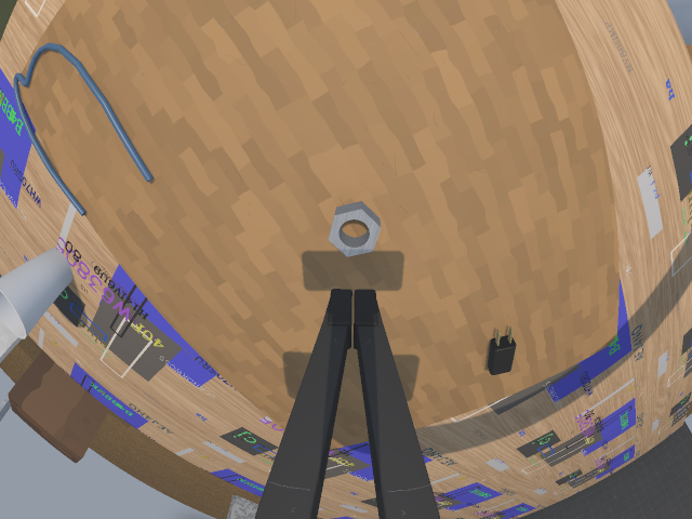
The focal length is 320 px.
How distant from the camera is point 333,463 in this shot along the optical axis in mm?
421

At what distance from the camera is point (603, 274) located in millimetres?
235

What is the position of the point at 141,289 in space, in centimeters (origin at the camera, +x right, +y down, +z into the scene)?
(-20.5, 3.0, 27.2)

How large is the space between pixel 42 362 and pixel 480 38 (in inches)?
67.76

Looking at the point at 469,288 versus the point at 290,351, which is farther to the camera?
the point at 290,351

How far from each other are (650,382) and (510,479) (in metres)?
0.329

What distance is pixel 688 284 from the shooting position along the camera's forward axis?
237mm

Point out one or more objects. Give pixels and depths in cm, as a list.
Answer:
- cup (32, 290): 20.9 cm
- nut (349, 241): 22.5 cm
- charger (501, 354): 26.3 cm

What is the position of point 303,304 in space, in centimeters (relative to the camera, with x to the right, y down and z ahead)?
(-3.6, 3.8, 26.6)

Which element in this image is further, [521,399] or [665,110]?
[521,399]

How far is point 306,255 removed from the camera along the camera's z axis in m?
0.243

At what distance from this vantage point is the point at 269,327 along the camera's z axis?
28.1 centimetres

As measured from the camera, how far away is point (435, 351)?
11.27 inches

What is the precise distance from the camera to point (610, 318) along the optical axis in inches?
10.27

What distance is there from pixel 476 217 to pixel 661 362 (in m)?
0.457

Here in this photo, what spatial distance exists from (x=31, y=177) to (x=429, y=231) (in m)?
0.412

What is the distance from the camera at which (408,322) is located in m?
0.270

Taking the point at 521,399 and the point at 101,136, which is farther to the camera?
the point at 521,399
